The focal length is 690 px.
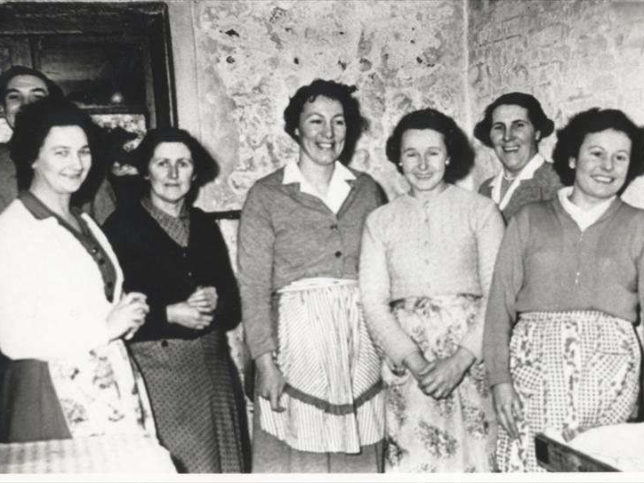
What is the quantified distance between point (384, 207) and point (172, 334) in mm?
770

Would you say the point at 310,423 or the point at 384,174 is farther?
the point at 384,174

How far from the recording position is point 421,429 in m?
2.11

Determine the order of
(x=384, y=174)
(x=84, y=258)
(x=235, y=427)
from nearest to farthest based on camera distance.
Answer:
(x=84, y=258) < (x=235, y=427) < (x=384, y=174)

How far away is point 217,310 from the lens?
7.38 ft

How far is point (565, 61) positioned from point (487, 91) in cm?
42

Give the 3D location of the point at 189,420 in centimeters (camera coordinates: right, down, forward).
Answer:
(-41, 55, 216)

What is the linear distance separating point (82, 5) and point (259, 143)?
0.83 meters

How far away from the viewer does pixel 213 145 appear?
2685 mm

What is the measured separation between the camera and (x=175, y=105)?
2666 mm

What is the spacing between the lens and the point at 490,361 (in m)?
2.02

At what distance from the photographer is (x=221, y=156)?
270cm

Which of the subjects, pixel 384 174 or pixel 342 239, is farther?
pixel 384 174

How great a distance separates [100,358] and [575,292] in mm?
1304

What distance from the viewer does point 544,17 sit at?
2.31 m

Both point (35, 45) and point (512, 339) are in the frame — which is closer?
point (512, 339)

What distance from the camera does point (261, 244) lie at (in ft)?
7.19

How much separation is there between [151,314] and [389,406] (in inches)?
30.9

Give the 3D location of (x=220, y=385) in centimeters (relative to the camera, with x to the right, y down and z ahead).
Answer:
(-33, 47, 226)

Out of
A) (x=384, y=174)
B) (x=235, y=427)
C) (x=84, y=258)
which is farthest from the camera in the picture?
(x=384, y=174)

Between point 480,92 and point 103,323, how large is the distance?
1.63m

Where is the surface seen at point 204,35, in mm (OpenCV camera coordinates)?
(-449, -785, 2646)

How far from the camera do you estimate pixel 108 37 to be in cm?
265
